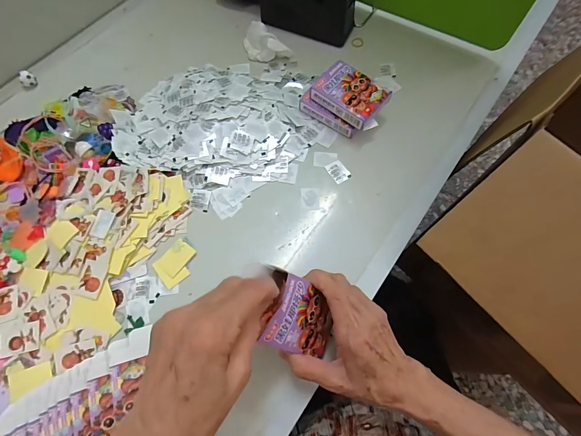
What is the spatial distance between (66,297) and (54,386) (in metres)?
0.099

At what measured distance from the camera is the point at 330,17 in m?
0.507

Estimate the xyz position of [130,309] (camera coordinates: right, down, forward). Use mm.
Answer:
(-182, 104, 371)

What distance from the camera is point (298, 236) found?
0.413m

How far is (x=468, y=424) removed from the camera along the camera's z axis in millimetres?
287

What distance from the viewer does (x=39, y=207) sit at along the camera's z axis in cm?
40.7

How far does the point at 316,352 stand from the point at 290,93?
36.5 cm

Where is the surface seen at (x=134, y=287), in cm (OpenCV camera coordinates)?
(-18.3, 8.2, 38.2)

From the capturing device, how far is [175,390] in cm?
18.1

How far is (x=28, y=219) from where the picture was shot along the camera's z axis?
0.404 meters

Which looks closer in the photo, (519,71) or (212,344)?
(212,344)

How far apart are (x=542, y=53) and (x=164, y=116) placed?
1623mm

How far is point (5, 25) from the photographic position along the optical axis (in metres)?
0.542

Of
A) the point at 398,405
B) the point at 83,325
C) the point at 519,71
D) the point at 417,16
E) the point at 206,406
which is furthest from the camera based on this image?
the point at 519,71

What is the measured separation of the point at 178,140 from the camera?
0.434 meters

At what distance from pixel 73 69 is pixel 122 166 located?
23.9cm

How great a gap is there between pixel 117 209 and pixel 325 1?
422 millimetres

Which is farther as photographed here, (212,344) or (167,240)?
(167,240)

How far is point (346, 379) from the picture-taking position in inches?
11.46

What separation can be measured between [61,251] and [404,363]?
1.277ft

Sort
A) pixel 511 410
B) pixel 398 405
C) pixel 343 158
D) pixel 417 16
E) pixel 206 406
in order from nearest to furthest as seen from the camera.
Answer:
pixel 206 406 → pixel 398 405 → pixel 343 158 → pixel 417 16 → pixel 511 410

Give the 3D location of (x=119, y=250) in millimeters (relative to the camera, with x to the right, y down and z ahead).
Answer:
(-201, 39, 384)

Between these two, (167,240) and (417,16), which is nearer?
(167,240)
